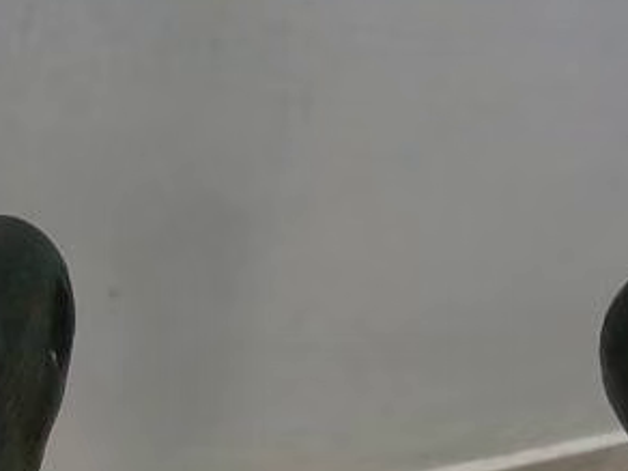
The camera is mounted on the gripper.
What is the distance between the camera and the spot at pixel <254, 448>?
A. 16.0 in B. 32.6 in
B. 32.6 in
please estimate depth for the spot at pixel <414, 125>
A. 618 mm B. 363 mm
A. 618 mm
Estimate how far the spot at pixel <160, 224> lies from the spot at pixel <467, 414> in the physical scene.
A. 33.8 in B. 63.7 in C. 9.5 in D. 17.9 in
D. 17.9 in
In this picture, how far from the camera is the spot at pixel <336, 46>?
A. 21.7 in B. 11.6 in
A. 21.7 in
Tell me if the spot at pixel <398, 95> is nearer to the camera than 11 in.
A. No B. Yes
A. No
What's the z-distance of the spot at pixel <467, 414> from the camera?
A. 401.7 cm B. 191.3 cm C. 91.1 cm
C. 91.1 cm
